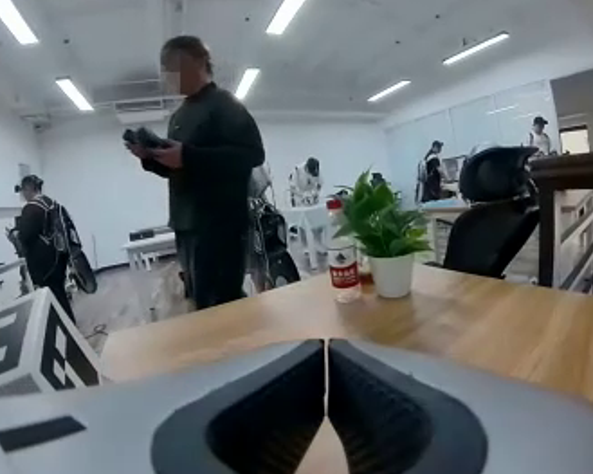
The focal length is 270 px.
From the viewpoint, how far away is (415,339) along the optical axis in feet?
1.310

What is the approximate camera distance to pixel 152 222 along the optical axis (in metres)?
5.191

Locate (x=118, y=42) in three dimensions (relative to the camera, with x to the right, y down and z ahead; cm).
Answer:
(-255.4, -259.3, 290.0)

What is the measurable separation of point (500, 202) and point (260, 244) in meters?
1.813

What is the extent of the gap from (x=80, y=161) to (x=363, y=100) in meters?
6.324

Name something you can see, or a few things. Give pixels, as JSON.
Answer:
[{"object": "person", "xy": [208, 172]}]

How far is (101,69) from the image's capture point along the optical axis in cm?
344.7

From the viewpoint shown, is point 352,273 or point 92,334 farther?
point 92,334

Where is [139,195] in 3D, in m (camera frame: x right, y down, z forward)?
(-3.113, -0.762, 5.029)

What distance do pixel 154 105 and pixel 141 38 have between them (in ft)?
5.266

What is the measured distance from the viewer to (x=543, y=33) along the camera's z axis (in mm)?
2733

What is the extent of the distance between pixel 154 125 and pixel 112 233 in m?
2.286

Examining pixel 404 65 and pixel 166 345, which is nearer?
pixel 166 345

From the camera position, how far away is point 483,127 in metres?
4.189

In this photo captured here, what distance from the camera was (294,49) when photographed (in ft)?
13.863

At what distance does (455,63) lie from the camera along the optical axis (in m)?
4.347

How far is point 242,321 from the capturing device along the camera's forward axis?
578 mm

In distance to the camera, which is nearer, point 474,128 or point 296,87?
point 474,128
